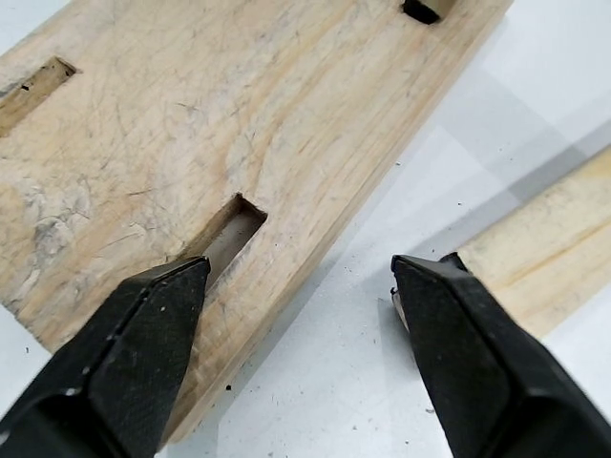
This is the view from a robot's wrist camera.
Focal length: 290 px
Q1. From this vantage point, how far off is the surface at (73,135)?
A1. The camera is 0.107 meters from the surface at (73,135).

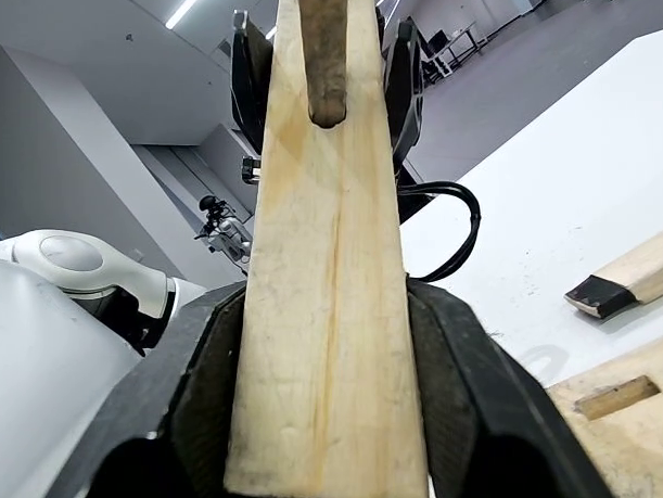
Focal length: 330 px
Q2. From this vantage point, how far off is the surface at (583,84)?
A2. The camera is 0.584 meters from the surface at (583,84).

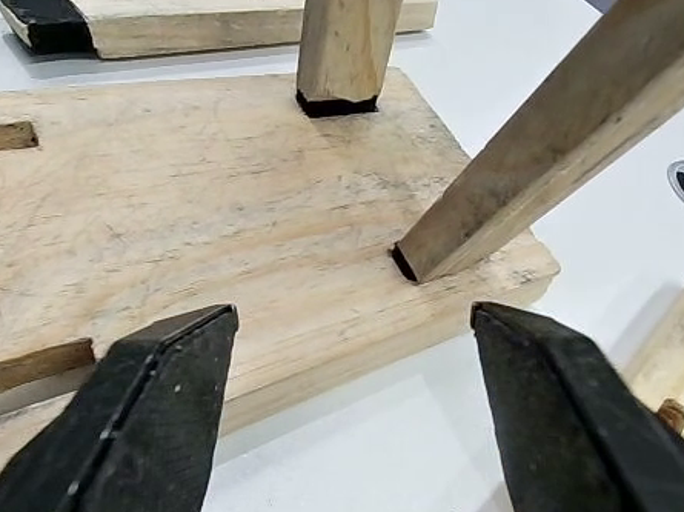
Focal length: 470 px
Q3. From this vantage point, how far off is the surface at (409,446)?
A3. The camera is 0.157 meters from the surface at (409,446).

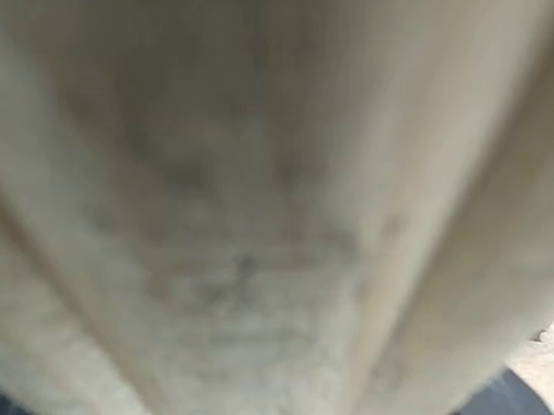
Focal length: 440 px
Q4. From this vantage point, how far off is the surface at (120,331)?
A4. The camera is 0.050 meters from the surface at (120,331).

